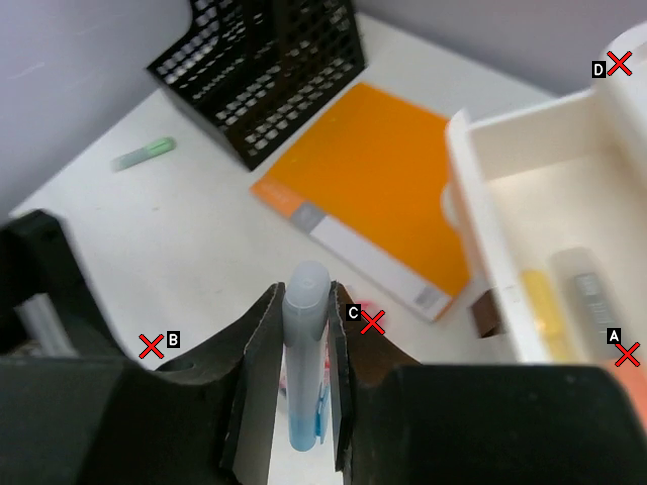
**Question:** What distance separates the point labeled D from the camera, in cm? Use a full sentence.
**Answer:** The camera sees the point labeled D at a depth of 22.1 cm.

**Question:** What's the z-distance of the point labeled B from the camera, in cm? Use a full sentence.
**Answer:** The camera's distance to the point labeled B comes out to 51.9 cm.

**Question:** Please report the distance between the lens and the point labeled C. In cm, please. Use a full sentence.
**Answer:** The point labeled C has a depth from the camera of 42.3 cm.

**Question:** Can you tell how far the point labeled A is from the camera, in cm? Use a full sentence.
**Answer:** Seen from the camera, the point labeled A lies at a depth of 22.0 cm.

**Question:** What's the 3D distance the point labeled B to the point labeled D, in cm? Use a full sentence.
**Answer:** Taking depth into account, the point labeled B and the point labeled D are 54.6 cm apart.

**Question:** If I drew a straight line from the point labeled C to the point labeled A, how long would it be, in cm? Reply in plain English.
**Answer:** Straight-line distance, the point labeled C to the point labeled A: 23.6 cm.

